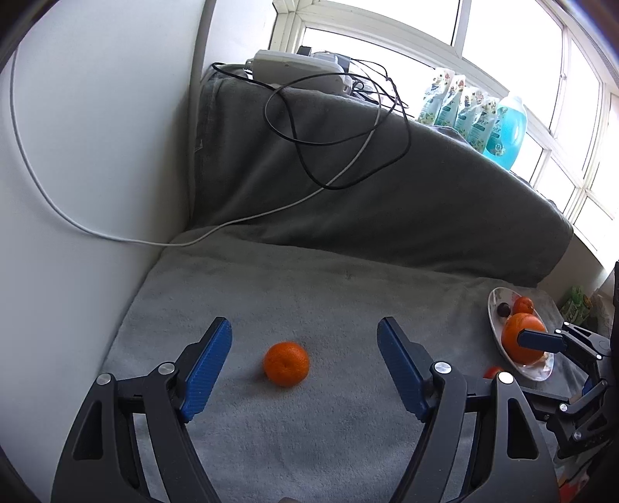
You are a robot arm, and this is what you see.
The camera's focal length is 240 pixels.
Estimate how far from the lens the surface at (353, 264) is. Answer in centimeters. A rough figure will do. Roughly 30 cm
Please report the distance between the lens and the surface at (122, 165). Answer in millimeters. Roughly 145 mm
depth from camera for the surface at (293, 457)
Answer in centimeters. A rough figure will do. Roughly 13 cm
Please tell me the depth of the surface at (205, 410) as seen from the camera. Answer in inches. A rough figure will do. Roughly 6 in
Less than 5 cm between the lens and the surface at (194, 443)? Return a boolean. False
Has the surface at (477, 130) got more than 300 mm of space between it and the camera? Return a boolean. True
